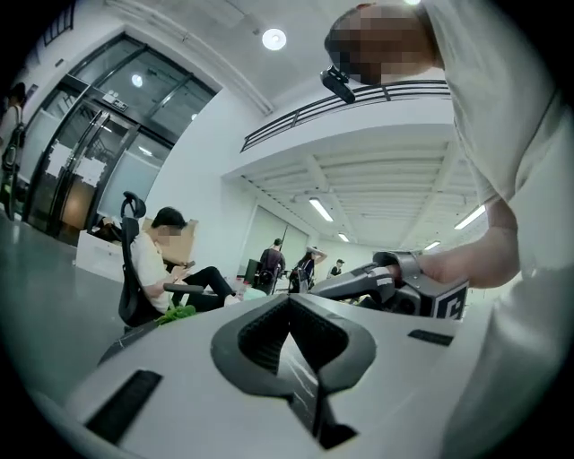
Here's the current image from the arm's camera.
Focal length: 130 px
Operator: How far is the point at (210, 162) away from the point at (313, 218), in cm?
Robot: 376.6
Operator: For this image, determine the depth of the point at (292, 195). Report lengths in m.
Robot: 3.647
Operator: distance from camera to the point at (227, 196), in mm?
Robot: 3021
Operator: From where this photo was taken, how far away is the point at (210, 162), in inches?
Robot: 101.6
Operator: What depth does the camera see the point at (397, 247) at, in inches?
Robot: 196.1
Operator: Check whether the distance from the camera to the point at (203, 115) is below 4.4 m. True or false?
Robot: True
